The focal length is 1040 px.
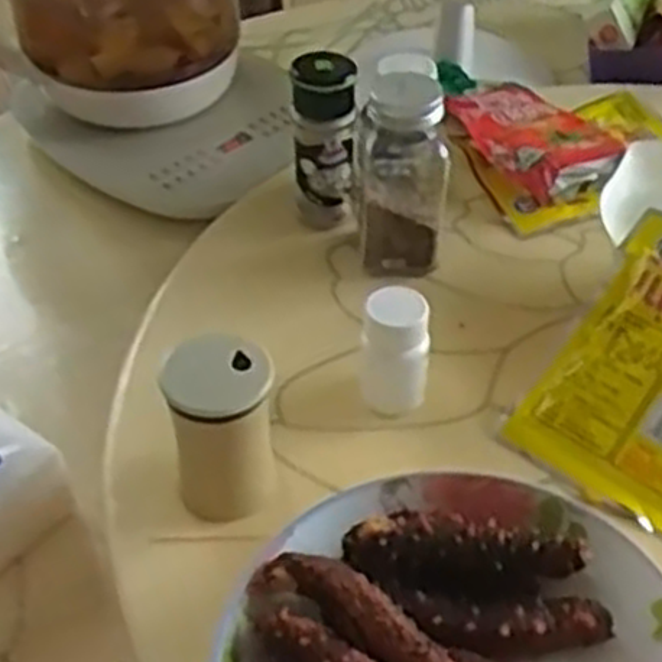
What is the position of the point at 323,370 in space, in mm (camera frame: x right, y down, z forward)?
(-4, 22, 577)

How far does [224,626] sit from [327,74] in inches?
12.95

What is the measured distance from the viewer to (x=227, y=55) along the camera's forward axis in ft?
2.443

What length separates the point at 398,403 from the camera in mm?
545

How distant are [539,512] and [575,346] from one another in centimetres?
11.3

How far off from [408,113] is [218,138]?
21.8 cm

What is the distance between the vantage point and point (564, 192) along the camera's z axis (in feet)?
2.198

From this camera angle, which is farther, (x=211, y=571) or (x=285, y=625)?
(x=211, y=571)

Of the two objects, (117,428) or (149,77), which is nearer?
(117,428)

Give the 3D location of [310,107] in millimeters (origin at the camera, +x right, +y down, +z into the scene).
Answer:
(-12, -131, 613)

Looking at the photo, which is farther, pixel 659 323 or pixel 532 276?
pixel 532 276

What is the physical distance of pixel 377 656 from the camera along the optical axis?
40.5 centimetres

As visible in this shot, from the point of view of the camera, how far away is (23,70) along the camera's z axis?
771 mm

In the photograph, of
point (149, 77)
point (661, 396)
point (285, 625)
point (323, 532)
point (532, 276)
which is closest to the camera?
point (285, 625)

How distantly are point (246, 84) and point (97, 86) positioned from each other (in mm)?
127

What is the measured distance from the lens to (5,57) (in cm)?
76.2

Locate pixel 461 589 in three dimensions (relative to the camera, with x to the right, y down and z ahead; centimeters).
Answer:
(5.6, 10.9, 43.5)

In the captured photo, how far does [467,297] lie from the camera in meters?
0.624

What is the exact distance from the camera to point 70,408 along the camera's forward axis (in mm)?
586

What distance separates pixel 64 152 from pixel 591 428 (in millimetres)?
429

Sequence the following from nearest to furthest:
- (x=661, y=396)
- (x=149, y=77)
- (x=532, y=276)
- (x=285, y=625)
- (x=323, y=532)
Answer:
(x=285, y=625) → (x=323, y=532) → (x=661, y=396) → (x=532, y=276) → (x=149, y=77)

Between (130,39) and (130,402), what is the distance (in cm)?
26.9

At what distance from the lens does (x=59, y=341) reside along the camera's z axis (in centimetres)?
64.2
